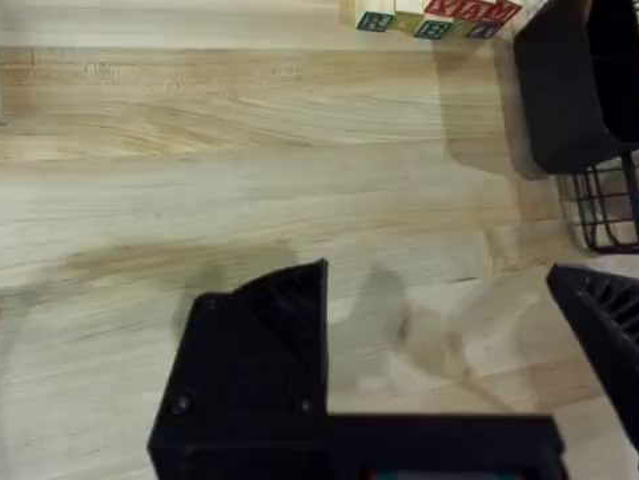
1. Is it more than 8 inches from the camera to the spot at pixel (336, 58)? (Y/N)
Y
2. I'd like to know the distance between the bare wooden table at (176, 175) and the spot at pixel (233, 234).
6.6 centimetres
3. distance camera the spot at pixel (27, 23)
39.0 centimetres
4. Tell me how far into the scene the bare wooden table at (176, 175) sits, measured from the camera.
39.9 centimetres
